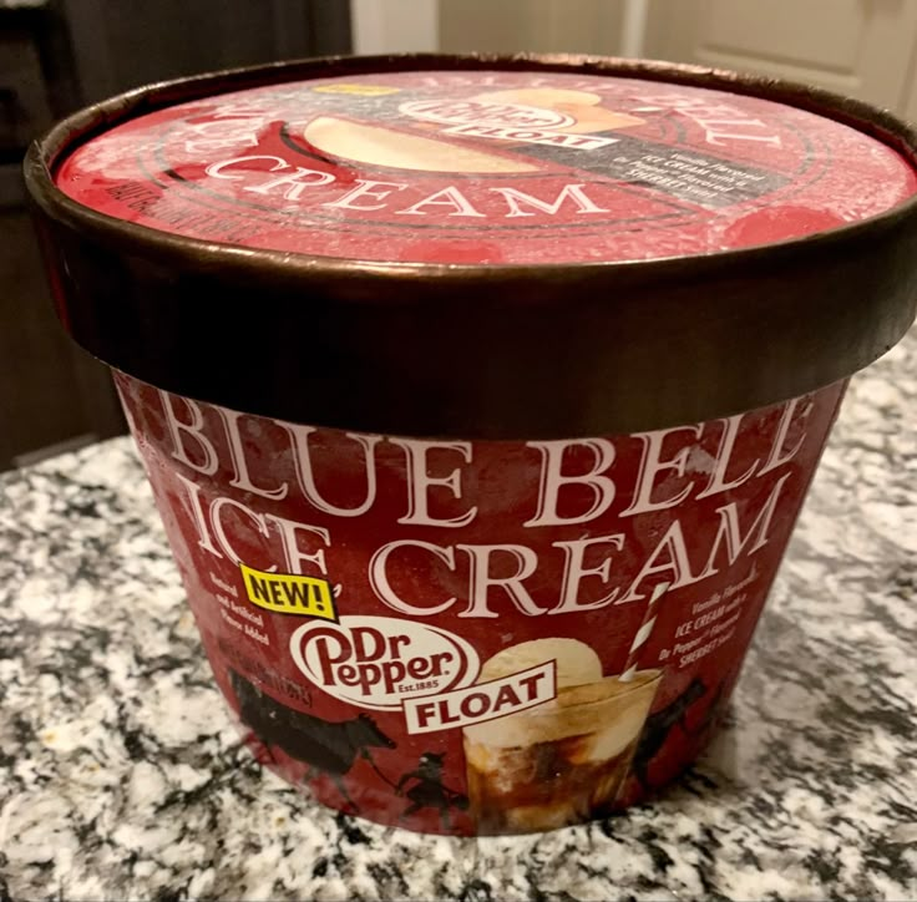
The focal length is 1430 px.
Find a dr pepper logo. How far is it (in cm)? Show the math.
Pixel: (383, 659)
Endpoints: (290, 654), (480, 667)
Size in pixels = √((480 - 290)² + (667 - 654)²) = 190 px
Real size ≈ 4.6 cm
Distance = focal length × real size / size in pixels = 1430 × 4.6 / 190 = 34.6 cm
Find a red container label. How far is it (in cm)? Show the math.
Pixel: (475, 598)
Endpoints: (191, 593), (759, 603)
Size in pixels = √((759 - 191)² + (603 - 593)²) = 568 px
Real size ≈ 13.5 cm
Distance = focal length × real size / size in pixels = 1430 × 13.5 / 568 = 34.0 cm
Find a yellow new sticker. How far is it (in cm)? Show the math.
Pixel: (289, 593)
Endpoints: (242, 579), (333, 604)
Size in pixels = √((333 - 242)² + (604 - 579)²) = 94 px
Real size ≈ 2.3 cm
Distance = focal length × real size / size in pixels = 1430 × 2.3 / 94 = 35.0 cm
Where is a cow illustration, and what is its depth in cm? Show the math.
Pixel: (309, 735)
Endpoints: (233, 692), (390, 784)
Size in pixels = √((390 - 233)² + (784 - 692)²) = 182 px
Real size ≈ 4.9 cm
Distance = focal length × real size / size in pixels = 1430 × 4.9 / 182 = 38.5 cm
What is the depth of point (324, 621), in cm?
34.2
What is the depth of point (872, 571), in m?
0.495
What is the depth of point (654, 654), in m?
0.351
